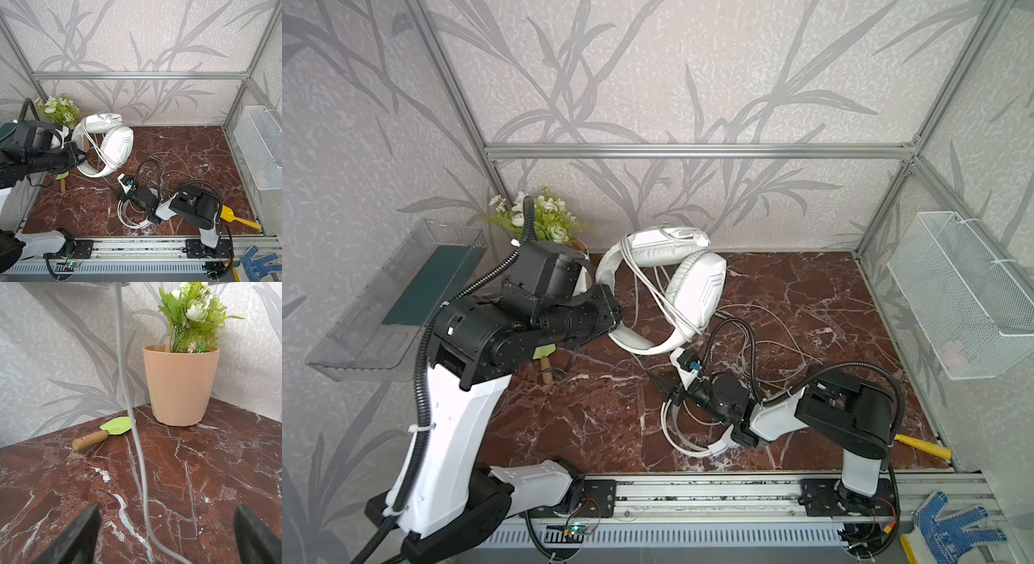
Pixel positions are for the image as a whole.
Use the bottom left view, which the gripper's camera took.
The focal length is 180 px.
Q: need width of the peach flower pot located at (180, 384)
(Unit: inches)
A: My estimate is 6.5 inches.
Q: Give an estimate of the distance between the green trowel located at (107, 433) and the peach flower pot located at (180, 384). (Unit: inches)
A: Estimated: 8.1 inches.
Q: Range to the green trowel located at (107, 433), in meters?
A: It's roughly 0.422 meters from the lens.
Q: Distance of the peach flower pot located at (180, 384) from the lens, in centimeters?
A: Depth: 40.7 centimeters.
